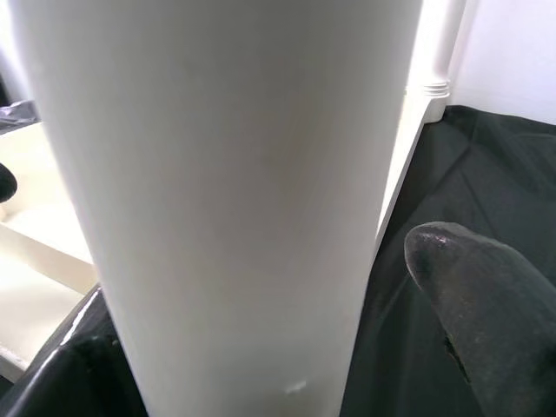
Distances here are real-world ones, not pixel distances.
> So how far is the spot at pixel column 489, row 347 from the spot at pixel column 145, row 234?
Roughly 62 mm.
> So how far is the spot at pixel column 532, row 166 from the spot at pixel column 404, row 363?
Roughly 268 mm.
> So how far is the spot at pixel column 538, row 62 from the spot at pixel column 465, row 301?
Roughly 458 mm.
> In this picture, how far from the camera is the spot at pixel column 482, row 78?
Approximately 440 mm.
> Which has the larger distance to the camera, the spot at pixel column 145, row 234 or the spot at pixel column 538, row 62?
The farther one is the spot at pixel column 538, row 62.
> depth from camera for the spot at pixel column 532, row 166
The camera is 327 mm from the spot at pixel column 532, row 166.
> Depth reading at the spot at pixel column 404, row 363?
Roughly 161 mm from the viewpoint.
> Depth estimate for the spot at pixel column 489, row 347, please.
63 mm, roughly.
